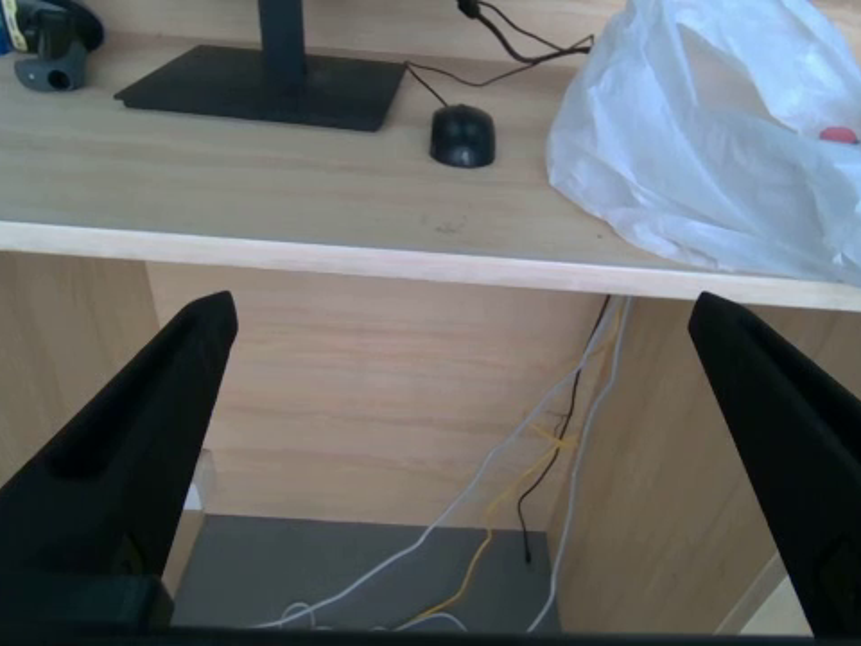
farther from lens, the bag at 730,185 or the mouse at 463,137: The mouse.
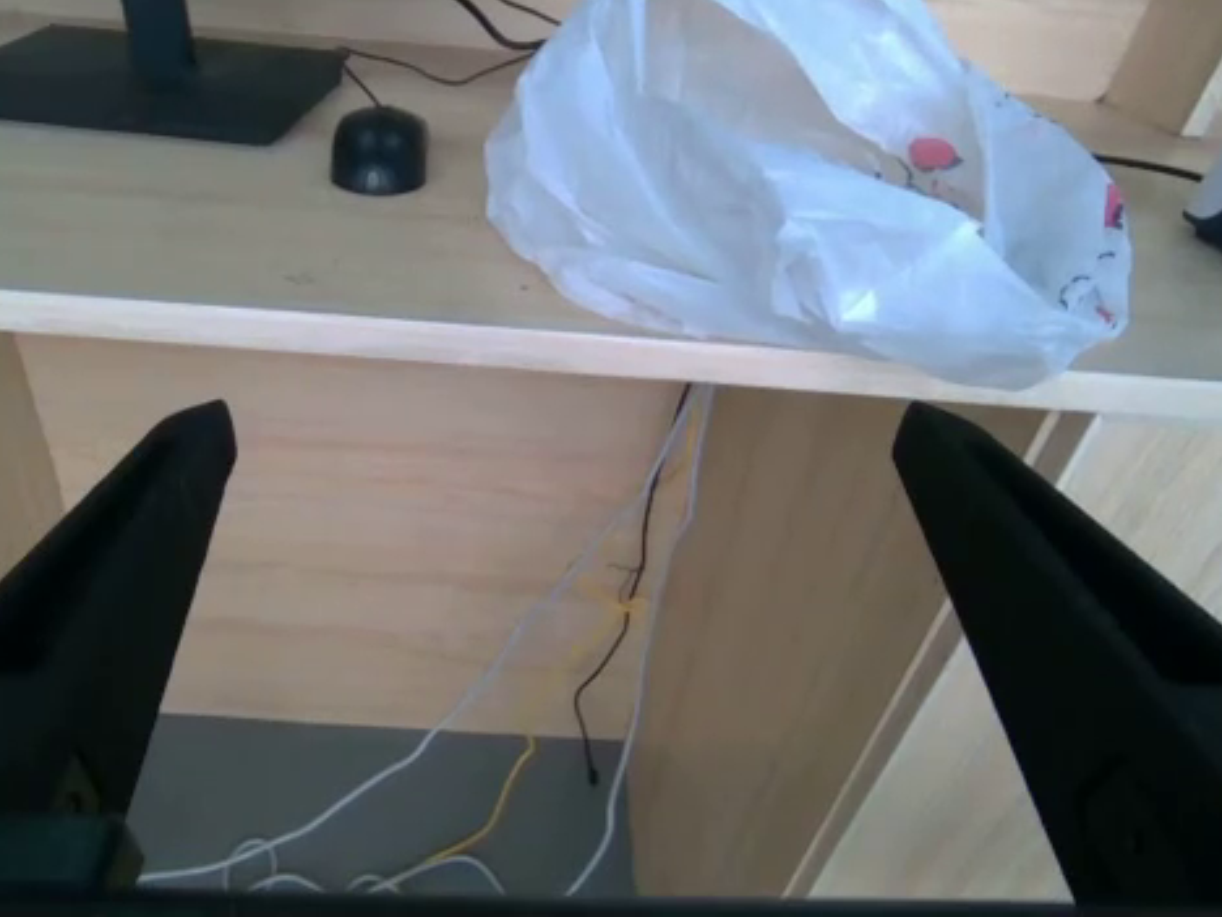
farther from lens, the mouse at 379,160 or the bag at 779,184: The mouse.
